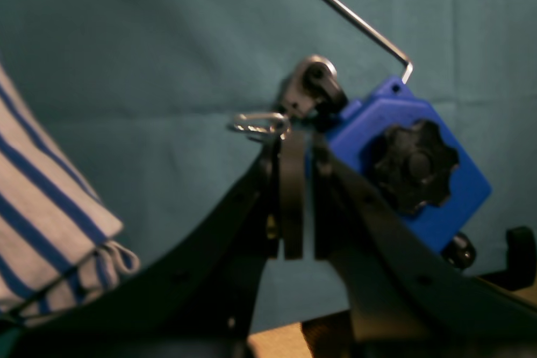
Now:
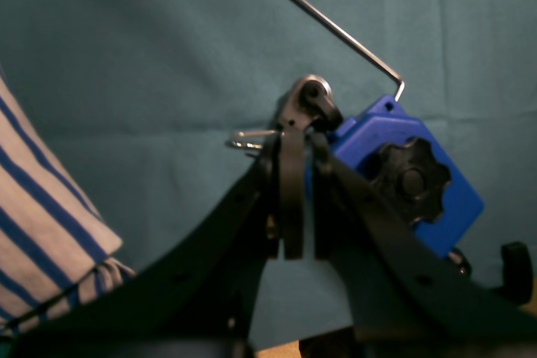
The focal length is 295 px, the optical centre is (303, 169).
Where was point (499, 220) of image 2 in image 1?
[505, 205]
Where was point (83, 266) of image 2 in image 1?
[82, 249]
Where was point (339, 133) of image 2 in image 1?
[344, 115]
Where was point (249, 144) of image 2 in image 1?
[250, 127]
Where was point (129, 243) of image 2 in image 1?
[129, 226]
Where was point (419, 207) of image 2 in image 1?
[425, 190]
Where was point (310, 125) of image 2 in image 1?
[314, 108]
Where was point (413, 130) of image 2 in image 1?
[420, 113]
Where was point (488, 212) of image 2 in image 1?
[494, 196]
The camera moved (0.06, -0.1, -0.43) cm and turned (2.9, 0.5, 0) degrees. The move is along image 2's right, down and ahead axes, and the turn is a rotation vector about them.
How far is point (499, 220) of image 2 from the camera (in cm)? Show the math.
In image 1: (505, 205)
Lens distortion: small
Without the rotation = (505, 205) rotated by (-2.9, -0.5, 0) degrees = (503, 220)
Shift in x = 503 − 499 = 4 px, too small to triangulate
Depth ≈ 29.8 cm
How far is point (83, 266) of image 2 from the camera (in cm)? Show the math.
In image 1: (82, 249)
Lens distortion: small
Without the rotation = (82, 249) rotated by (-2.9, -0.5, 0) degrees = (75, 266)
Shift in x = 75 − 83 = -8 px, too small to triangulate
Depth ≈ 17.9 cm
